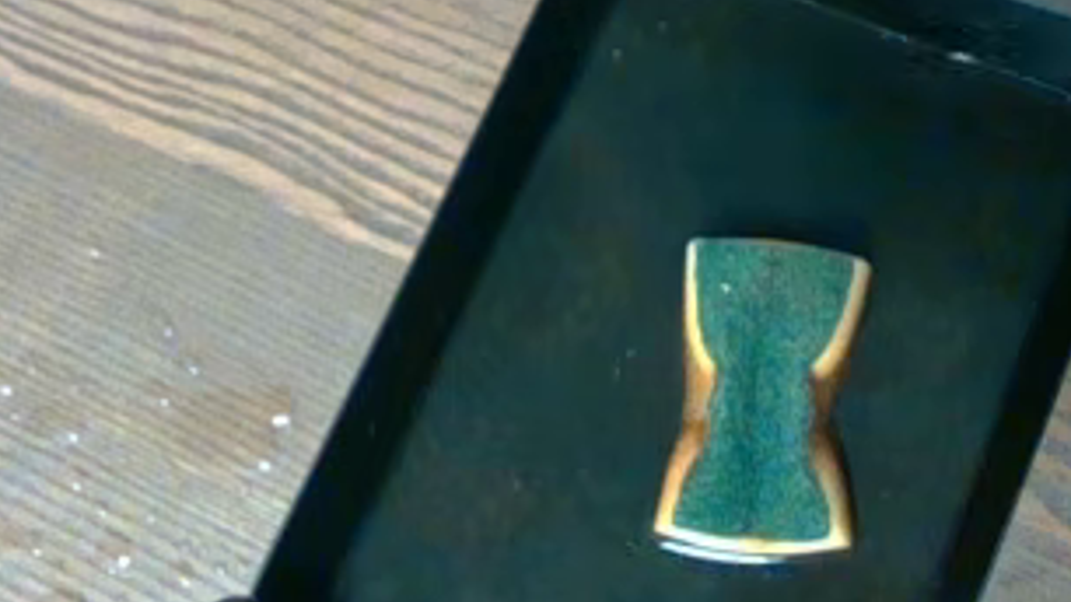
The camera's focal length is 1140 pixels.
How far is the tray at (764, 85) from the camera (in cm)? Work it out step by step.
True size: about 19.7 cm
Edges: (408, 277), (1010, 505)
Apparent size = sqrt((1010 - 408)^2 + (505 - 277)^2) = 644 px
Distance from the camera = focal length * true size / apparent size = 1140 * 19.7 / 644 = 34.9 cm
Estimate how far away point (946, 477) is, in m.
0.349
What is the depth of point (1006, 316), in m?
0.359
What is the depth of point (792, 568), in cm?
34.7
